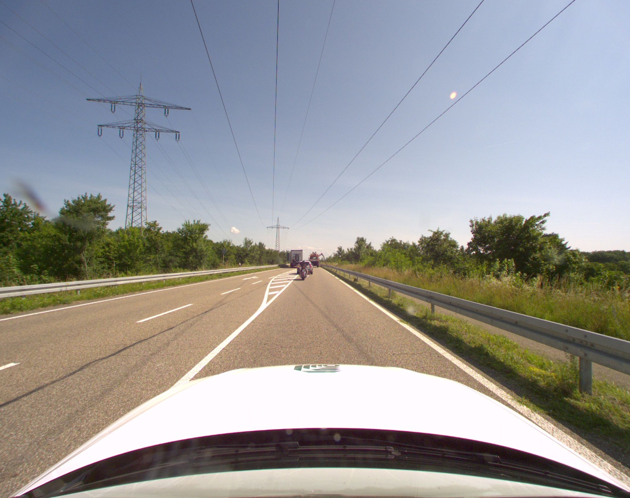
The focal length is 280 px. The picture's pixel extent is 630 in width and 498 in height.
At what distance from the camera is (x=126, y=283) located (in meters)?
13.5

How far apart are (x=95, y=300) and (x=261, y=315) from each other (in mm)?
8073

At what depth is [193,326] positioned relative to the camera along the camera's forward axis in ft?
21.5

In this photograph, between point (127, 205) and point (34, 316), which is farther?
point (127, 205)

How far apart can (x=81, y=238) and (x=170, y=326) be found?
16.5 metres

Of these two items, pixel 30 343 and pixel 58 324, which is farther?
pixel 58 324

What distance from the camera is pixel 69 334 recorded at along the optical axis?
5864mm

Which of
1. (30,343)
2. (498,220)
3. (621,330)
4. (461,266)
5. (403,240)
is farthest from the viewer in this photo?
(403,240)

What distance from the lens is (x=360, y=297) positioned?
11621 millimetres

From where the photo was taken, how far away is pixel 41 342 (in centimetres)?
527

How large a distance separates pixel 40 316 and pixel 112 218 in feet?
146

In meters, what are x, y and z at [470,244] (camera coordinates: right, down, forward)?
(13.81, -0.34, 24.97)

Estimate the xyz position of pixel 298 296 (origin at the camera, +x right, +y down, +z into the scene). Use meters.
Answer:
(-0.72, 2.05, 11.95)

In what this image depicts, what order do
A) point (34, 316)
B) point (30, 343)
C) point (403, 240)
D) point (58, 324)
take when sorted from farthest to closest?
point (403, 240)
point (34, 316)
point (58, 324)
point (30, 343)

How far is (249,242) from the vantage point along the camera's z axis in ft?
180

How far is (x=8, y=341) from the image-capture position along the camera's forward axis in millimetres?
5359

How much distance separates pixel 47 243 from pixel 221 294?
13.2 meters

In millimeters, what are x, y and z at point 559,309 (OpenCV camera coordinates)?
(5764, 1413, 6573)

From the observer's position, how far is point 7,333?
233 inches

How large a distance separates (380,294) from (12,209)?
1454 inches

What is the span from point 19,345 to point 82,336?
910 mm

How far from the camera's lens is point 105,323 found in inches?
270

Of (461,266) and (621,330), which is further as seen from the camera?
(461,266)
